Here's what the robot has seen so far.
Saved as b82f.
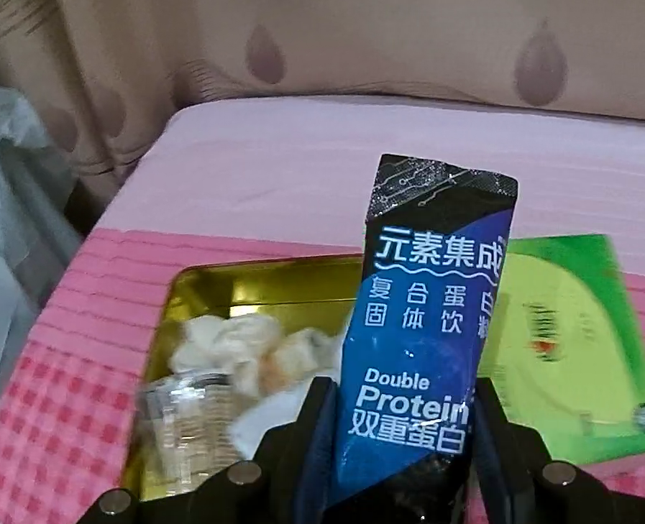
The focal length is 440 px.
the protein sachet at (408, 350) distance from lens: 114 mm
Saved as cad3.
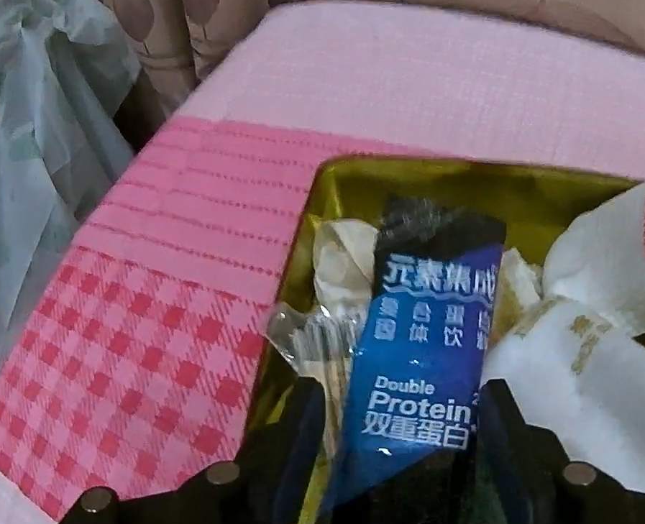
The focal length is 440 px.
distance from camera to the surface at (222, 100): 349 mm
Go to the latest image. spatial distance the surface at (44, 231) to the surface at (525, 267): 655 mm
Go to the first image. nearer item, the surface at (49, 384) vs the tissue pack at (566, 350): The tissue pack at (566, 350)
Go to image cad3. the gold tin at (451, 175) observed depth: 205 mm
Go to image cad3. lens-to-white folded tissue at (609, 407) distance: 108 mm
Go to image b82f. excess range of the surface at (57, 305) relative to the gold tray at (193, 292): 71 mm
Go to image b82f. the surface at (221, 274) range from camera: 284 mm
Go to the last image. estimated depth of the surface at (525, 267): 168 mm
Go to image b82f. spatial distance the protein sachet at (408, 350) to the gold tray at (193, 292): 208 mm
